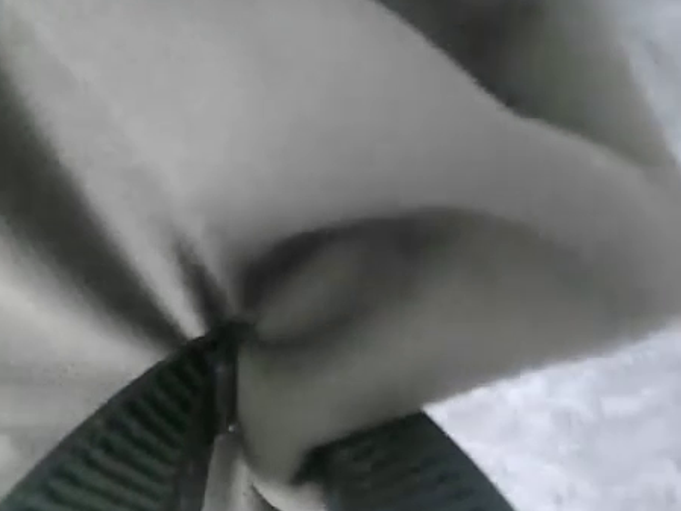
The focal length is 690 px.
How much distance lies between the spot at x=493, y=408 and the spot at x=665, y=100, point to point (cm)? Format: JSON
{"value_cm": 7.4}
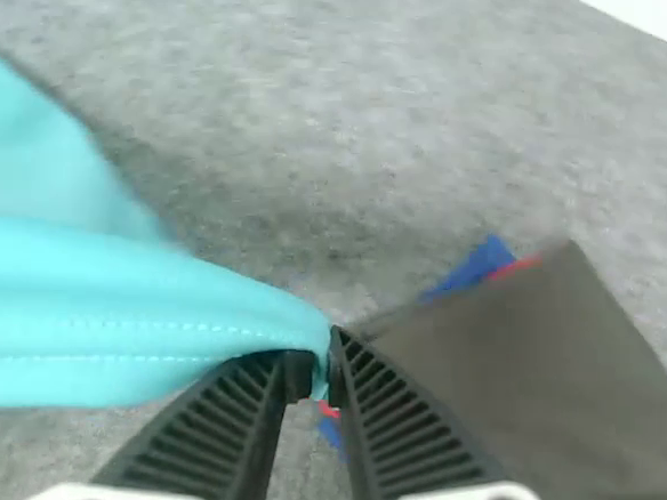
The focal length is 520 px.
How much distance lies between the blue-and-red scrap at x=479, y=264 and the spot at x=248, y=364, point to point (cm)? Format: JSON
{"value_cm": 24.8}
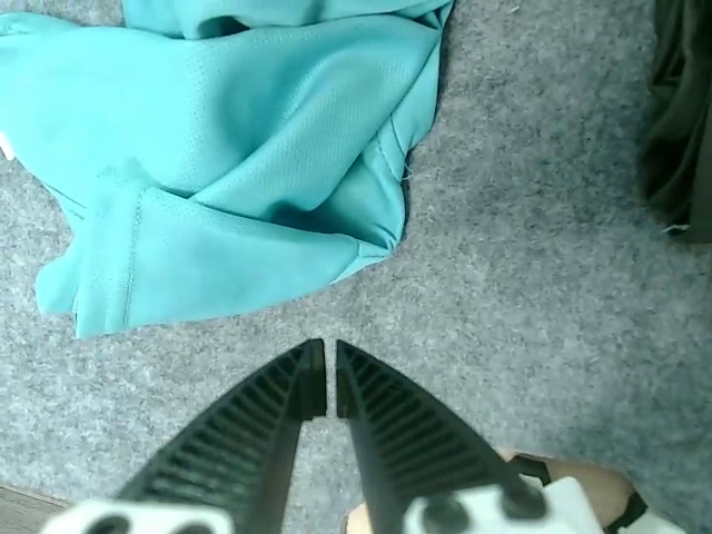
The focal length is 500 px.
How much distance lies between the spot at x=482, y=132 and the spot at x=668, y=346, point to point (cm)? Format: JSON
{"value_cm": 11.1}
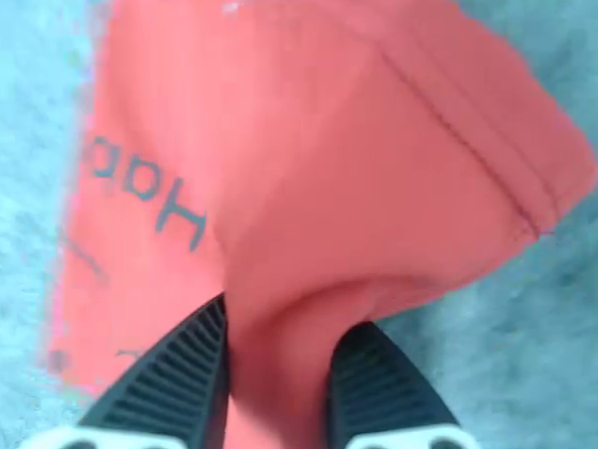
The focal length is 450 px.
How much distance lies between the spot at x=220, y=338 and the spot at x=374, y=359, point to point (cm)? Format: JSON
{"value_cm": 3.7}
